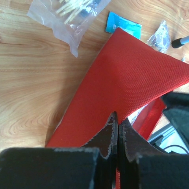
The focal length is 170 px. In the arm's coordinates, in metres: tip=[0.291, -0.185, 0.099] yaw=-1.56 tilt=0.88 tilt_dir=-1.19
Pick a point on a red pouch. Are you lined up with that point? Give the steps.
Red pouch: at (127, 78)
Where the gripper would land, going straight down: (101, 105)
Gap right in the image ≈ 0.018 m
Gap up in the image ≈ 0.027 m
Image right, in the arm's axes = (cos(yaw), sin(yaw)) = (cos(-1.56), sin(-1.56)) = (0.011, -1.000)
Image up, in the arm's axes = (-sin(yaw), cos(yaw)) = (1.000, 0.011)
Move = gap right * image right + gap up * image up = 0.018 * (0.011, -1.000) + 0.027 * (1.000, 0.011) = (0.027, -0.018) m
New position = tip + move = (0.291, -0.185) + (0.027, -0.018) = (0.318, -0.203) m
Distance to move = sqrt(0.027^2 + (-0.018)^2) = 0.032 m
Lined up (within 0.02 m)? 0.032 >= 0.02, so no
